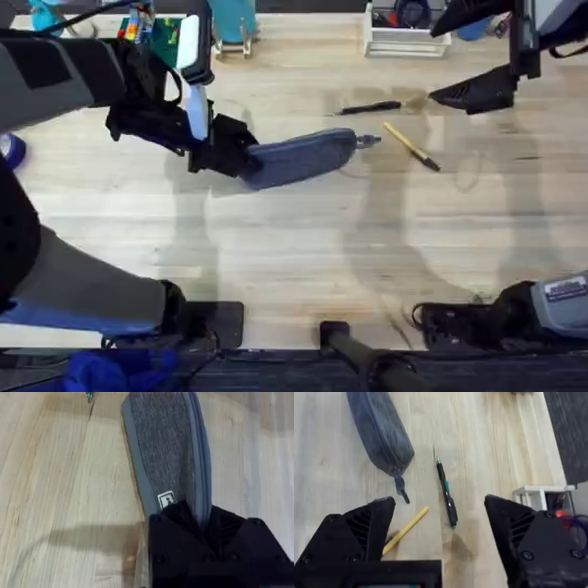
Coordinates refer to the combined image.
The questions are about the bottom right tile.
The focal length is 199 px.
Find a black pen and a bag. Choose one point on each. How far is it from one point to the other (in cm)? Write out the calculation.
Black pen: at (447, 495), depth: about 38.8 cm
Bag: at (382, 429), depth: about 31.3 cm
Difference in the image plane: about 15.0 cm
Depth difference = 38.8 - 31.3 = 7.5 cm
Total distance = sqrt(difference in the image plane^2 + depth difference^2) = sqrt(15.0^2 + 7.5^2) = 16.8 cm
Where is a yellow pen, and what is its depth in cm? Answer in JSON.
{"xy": [406, 527], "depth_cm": 35.7}
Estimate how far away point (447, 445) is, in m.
0.428
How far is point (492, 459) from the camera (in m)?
0.444
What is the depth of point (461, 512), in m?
0.395
